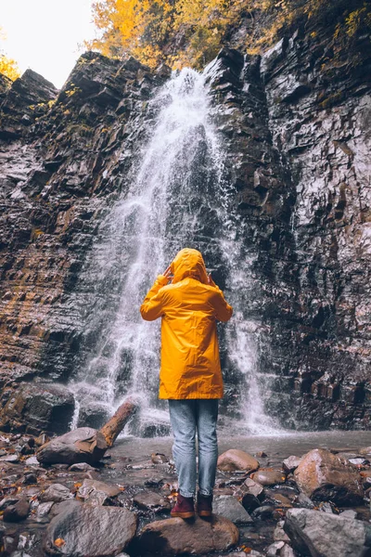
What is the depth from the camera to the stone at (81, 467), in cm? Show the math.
Edges: (68, 468), (95, 468)
Actual span across the line of sight ≈ 38.2 cm
Apparent span = 95 - 68 = 27 px
Focal length ≈ 360 px
Distance = focal length · actual span / apparent span = 360 · 38.2 / 27 = 509.3 cm
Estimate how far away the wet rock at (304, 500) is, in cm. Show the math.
Edges: (297, 495), (313, 508)
Actual span across the line of sight ≈ 22.1 cm
Apparent span = √((313 - 297)² + (508 - 495)²) = 21 px
Distance = focal length · actual span / apparent span = 360 · 22.1 / 21 = 378.9 cm
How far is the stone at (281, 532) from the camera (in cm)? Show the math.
Edges: (281, 520), (281, 540)
Actual span across the line of sight ≈ 17.8 cm
Apparent span = 540 - 520 = 20 px
Distance = focal length · actual span / apparent span = 360 · 17.8 / 20 = 320.4 cm
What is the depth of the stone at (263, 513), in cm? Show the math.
Edges: (251, 514), (273, 514)
Actual span across the line of sight ≈ 22.3 cm
Apparent span = 273 - 251 = 22 px
Distance = focal length · actual span / apparent span = 360 · 22.3 / 22 = 364.9 cm
